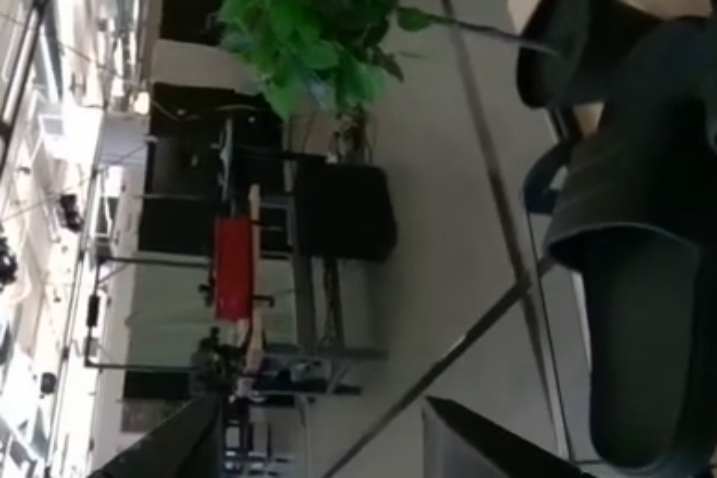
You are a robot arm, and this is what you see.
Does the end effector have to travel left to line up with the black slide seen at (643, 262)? No
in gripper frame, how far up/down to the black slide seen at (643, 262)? Down 1.3 in
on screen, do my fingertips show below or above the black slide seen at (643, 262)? Below
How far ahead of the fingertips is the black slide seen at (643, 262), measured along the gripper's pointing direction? 10.2 in
